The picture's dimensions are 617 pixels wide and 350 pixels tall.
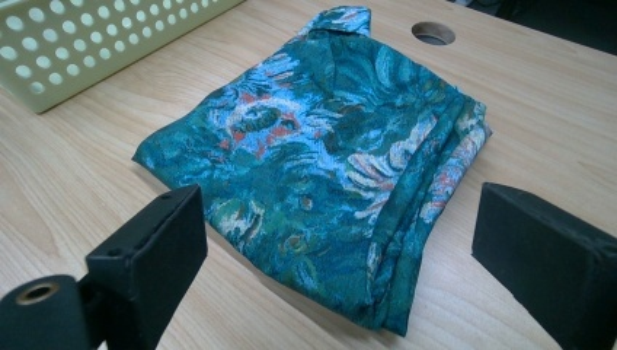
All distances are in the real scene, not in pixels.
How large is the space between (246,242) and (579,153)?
28.0 cm

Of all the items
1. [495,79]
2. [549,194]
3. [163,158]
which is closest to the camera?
[163,158]

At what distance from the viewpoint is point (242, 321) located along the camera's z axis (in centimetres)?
17.9

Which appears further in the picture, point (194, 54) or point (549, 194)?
point (194, 54)

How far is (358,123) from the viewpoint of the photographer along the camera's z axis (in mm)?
248

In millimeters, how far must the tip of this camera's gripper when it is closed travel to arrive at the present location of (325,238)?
86

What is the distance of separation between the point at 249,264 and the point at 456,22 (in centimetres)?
36.8

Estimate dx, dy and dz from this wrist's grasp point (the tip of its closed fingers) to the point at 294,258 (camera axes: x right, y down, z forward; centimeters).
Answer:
(-1.6, 4.2, 7.0)

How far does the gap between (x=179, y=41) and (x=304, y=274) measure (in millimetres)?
285

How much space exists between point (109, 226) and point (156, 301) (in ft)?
0.575

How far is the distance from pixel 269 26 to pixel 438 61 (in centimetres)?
18.8

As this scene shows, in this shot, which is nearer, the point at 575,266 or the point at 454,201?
the point at 575,266

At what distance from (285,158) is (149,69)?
17.9 centimetres

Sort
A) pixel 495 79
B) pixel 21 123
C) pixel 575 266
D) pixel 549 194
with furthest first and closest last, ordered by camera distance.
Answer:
pixel 495 79 > pixel 21 123 > pixel 549 194 > pixel 575 266

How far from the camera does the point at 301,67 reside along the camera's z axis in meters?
0.272

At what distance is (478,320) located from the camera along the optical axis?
7.23 inches

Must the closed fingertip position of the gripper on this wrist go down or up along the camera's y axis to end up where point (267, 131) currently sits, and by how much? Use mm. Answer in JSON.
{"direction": "up", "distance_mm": 39}

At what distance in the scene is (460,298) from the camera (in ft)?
0.626

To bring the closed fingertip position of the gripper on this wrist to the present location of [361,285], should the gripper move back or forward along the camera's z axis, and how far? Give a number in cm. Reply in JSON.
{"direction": "forward", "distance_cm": 5.0}

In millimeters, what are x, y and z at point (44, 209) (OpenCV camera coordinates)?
(-181, 24, 215)

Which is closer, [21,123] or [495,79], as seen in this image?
[21,123]

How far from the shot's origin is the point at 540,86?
0.312 metres

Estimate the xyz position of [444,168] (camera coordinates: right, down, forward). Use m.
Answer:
(0.092, -0.004, 0.212)

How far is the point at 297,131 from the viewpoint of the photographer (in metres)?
0.245

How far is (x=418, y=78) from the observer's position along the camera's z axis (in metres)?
0.244

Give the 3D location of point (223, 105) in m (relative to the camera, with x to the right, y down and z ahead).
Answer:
(-0.065, -0.053, 0.242)

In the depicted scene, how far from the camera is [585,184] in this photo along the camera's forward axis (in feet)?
0.800
